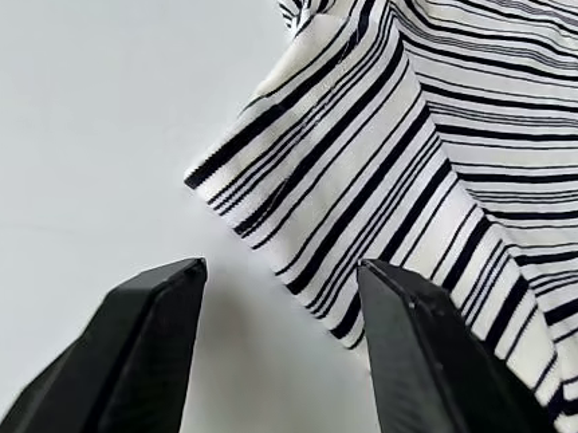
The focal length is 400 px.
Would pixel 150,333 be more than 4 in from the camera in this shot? No
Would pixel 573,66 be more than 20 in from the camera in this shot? No
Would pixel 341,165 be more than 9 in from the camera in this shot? No
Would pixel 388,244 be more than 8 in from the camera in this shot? No
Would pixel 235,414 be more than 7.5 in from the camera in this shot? No
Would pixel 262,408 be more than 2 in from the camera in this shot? Yes
